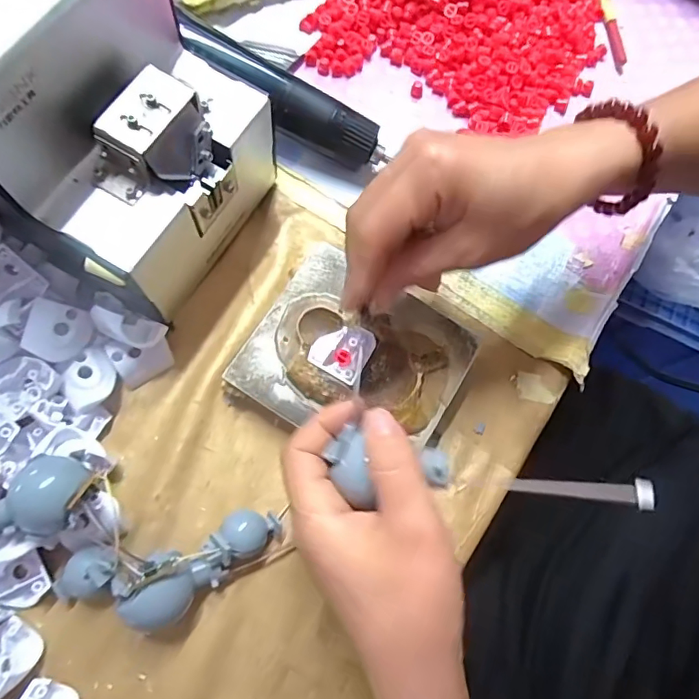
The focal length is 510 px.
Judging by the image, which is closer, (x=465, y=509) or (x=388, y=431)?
(x=388, y=431)

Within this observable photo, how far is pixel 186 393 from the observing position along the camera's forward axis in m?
0.301

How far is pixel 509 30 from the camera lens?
14.82 inches

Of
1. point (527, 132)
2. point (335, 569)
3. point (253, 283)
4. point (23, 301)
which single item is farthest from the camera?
point (527, 132)

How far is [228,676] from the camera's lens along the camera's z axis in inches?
10.37

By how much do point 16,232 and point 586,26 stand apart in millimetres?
433

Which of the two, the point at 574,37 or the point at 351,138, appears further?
the point at 574,37

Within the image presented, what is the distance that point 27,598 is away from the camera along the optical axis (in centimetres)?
26.4

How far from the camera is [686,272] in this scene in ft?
2.333

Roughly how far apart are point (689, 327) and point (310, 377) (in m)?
0.733

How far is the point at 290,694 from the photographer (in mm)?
261

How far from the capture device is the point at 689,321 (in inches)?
30.37

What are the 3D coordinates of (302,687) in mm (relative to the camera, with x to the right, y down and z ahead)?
(-24, 174, 261)

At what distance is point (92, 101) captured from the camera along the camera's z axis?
25.7cm

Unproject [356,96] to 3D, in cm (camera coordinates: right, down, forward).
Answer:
(0.5, -19.2, 38.6)

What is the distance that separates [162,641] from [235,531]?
6.8 centimetres

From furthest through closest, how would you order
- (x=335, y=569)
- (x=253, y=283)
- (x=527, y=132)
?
(x=527, y=132) → (x=253, y=283) → (x=335, y=569)

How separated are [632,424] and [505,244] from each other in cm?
22.6

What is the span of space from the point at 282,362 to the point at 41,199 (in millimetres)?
142

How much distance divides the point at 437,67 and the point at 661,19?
208 millimetres

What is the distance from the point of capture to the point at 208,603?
0.270 metres

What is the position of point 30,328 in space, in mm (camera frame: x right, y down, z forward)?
(-174, -11, 276)
